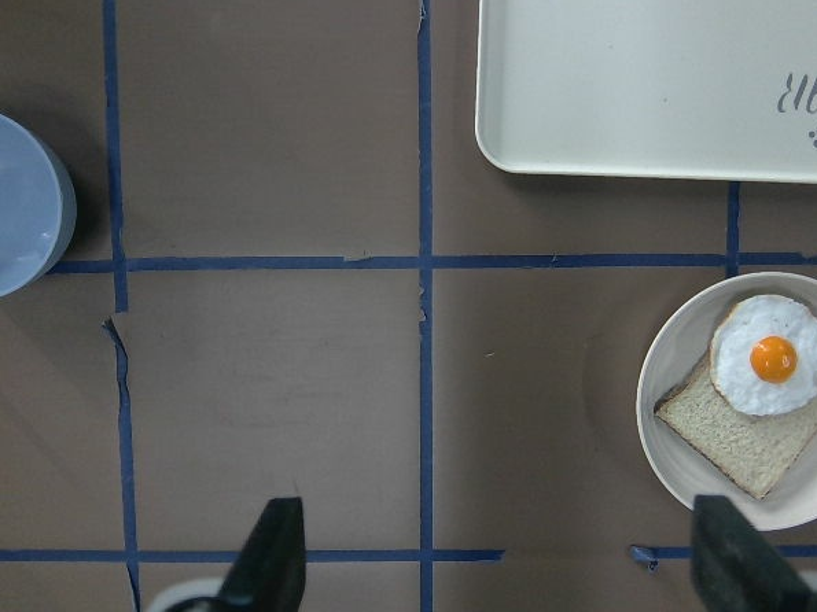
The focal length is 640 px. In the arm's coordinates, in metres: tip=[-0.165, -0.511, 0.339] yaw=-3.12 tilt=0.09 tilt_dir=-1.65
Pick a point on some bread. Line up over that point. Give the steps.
Bread: at (751, 448)
Going straight down, the gripper lands at: (459, 345)
Gap right in the picture ≈ 0.224 m
Gap up in the picture ≈ -0.082 m
Picture right, in the arm's axes = (cos(yaw), sin(yaw)) = (cos(-3.12), sin(-3.12)) = (-1.000, -0.022)
Picture up, in the arm's axes = (-sin(yaw), cos(yaw)) = (0.022, -1.000)
Move = gap right × picture right + gap up × picture up = 0.224 × (-1.000, -0.022) + (-0.082) × (0.022, -1.000) = (-0.226, 0.077) m
Goal = tip + move = (-0.165, -0.511) + (-0.226, 0.077) = (-0.391, -0.434) m
Length of the move = √((-0.226)² + 0.077²) = 0.239 m
Lined up before moving (within 0.02 m)? 0.239 ≥ 0.02, so no
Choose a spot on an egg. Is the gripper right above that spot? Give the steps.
Egg: at (771, 350)
Going straight down, the gripper lands at: (459, 345)
Gap right in the picture ≈ 0.232 m
Gap up in the picture ≈ -0.004 m
Picture right, in the arm's axes = (cos(yaw), sin(yaw)) = (cos(-3.12), sin(-3.12)) = (-1.000, -0.022)
Picture up, in the arm's axes = (-sin(yaw), cos(yaw)) = (0.022, -1.000)
Move = gap right × picture right + gap up × picture up = 0.232 × (-1.000, -0.022) + (-0.004) × (0.022, -1.000) = (-0.232, -0.001) m
Goal = tip + move = (-0.165, -0.511) + (-0.232, -0.001) = (-0.397, -0.512) m
Length of the move = √((-0.232)² + (-0.001)²) = 0.232 m
Lined up (within 0.02 m)? 0.232 ≥ 0.02, so no
